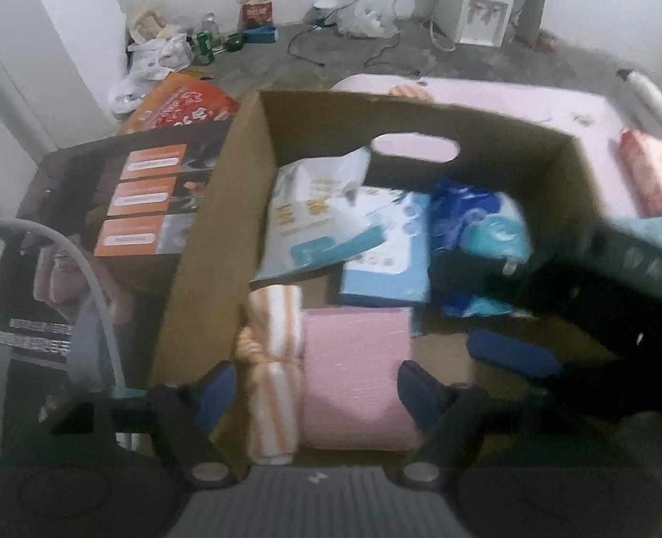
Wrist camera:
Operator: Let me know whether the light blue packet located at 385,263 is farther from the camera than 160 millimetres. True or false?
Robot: true
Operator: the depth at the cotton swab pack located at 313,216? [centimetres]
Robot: 28.0 centimetres
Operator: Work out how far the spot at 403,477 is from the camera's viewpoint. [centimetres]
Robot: 5.8 centimetres
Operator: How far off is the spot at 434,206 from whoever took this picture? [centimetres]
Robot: 30.5 centimetres
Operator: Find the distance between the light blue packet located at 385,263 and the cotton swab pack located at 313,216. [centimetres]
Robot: 7.0 centimetres
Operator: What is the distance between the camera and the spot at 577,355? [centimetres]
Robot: 21.1 centimetres
